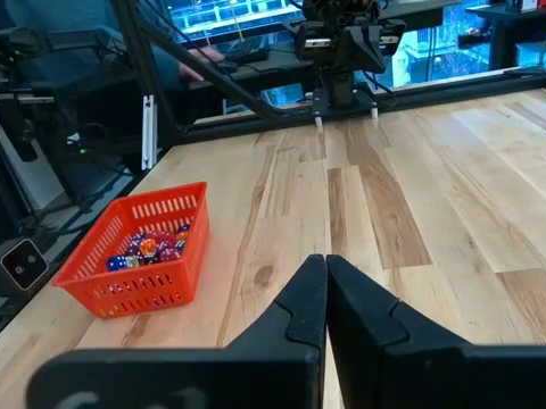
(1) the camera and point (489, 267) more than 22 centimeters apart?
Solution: yep
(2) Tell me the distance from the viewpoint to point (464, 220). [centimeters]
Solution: Looks like 36.0 centimeters.
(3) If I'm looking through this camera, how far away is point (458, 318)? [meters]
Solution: The depth is 0.262 meters.
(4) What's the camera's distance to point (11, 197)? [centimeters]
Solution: 251.2 centimeters, roughly.
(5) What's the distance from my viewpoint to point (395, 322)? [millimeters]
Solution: 64 millimeters from the camera.
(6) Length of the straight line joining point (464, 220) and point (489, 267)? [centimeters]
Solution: Around 7.3 centimeters.
